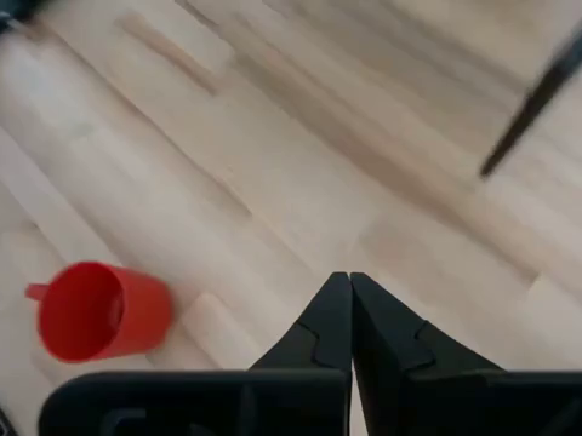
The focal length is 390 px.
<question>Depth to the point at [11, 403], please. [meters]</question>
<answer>Estimated at 0.437 meters.</answer>
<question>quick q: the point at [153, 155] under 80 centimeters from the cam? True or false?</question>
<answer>True.</answer>
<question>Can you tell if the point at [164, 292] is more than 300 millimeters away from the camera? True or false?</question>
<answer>True.</answer>
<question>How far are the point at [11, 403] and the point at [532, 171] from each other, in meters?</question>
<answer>Just about 0.593 meters.</answer>
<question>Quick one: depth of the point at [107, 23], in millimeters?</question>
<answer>It's roughly 556 millimeters from the lens.</answer>
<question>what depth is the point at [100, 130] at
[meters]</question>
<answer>0.509 meters from the camera.</answer>
